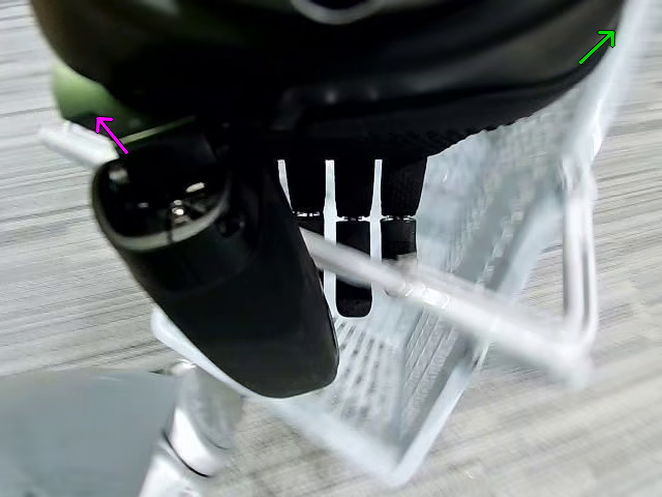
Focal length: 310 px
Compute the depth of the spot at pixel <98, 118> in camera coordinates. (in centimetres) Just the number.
4.4
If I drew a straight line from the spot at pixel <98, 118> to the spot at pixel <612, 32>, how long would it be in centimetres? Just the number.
8.0
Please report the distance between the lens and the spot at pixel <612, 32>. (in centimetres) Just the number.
4.9
